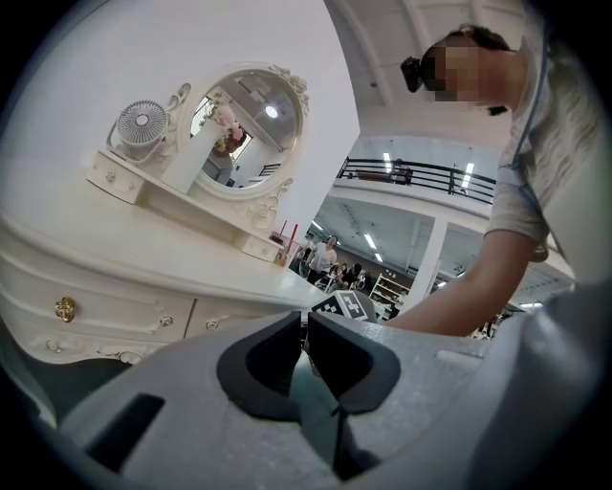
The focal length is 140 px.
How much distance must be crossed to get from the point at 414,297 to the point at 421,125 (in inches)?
172.25

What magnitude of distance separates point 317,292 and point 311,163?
0.710m

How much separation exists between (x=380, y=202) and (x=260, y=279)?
116.85 inches

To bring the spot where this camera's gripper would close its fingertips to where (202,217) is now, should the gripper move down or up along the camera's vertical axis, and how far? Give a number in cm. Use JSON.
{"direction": "up", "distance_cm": 13.9}

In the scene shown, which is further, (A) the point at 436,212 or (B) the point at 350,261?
(B) the point at 350,261

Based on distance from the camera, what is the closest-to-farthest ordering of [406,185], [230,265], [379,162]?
[230,265] → [406,185] → [379,162]

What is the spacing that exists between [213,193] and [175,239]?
275 mm

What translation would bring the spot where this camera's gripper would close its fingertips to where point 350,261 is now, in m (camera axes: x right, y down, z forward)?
(1.495, 0.629, 4.628)

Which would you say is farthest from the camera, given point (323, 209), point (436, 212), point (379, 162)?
point (323, 209)

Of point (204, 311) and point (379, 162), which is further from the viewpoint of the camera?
point (379, 162)

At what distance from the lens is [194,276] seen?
0.655 ft

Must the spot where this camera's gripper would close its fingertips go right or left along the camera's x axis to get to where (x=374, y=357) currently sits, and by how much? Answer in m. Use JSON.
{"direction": "right", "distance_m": 0.020}

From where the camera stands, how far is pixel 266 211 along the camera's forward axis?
673mm

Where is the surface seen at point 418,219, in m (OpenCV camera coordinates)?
(2.172, -0.425, 2.373)

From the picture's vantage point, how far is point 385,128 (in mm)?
3274

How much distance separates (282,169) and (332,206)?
3593 millimetres

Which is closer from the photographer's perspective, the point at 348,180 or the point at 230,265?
the point at 230,265

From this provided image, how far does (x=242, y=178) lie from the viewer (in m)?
0.569

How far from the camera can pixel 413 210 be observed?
7.378 feet

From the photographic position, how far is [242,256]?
48.4cm

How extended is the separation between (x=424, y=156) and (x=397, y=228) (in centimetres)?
241.4

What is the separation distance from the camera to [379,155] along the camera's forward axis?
3.940 m

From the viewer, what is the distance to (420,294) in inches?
69.58

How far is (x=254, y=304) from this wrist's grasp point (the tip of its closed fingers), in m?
0.211

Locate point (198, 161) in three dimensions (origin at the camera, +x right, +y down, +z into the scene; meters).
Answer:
(-0.331, -0.248, 0.351)

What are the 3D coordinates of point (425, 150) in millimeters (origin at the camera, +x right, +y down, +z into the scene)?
(3468, -2651, 3085)

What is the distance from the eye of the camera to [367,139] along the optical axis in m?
3.864
